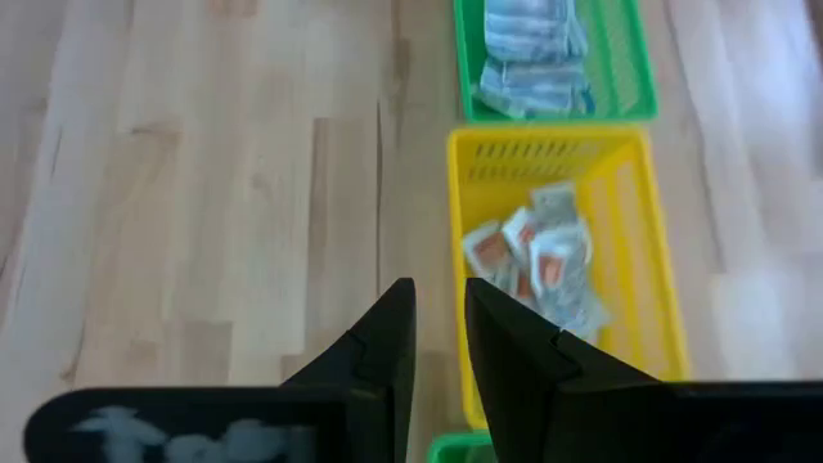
Input: Is the yellow bin located at column 507, row 160 left or right of the gripper, and by how much? A rough figure will do.
Output: Right 0.05 meters.
Input: In gripper-forward terms, how far away is the yellow bin located at column 507, row 160 from the tips? A rough figure will do.
Output: 0.16 meters.
